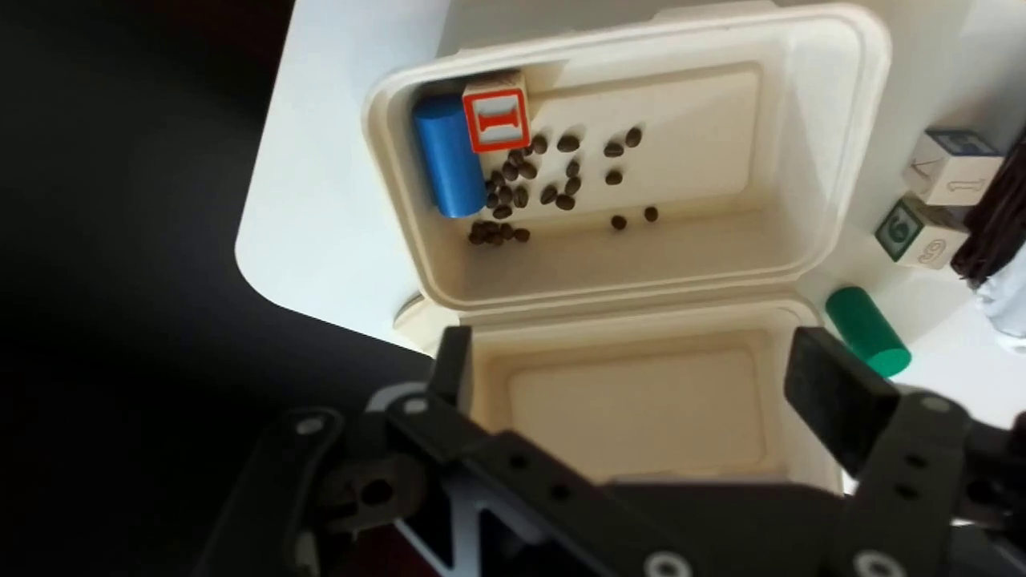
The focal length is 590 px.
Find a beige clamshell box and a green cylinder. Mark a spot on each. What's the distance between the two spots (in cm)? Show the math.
Beige clamshell box: at (690, 272), depth ≈ 34.8 cm
Green cylinder: at (866, 329), depth ≈ 37.7 cm
Gap across the image ≈ 12.6 cm
Depth gap = 37.7 − 34.8 = 2.9 cm
Distance = √(gap across the image² + depth gap²) = √(12.6² + 2.9²) = 12.9 cm
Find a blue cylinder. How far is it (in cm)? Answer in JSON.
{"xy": [450, 159], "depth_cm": 30.7}
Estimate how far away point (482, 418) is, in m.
0.383
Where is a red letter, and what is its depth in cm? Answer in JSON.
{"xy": [496, 111], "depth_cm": 28.7}
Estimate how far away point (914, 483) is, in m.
0.087
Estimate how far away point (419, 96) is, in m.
0.303
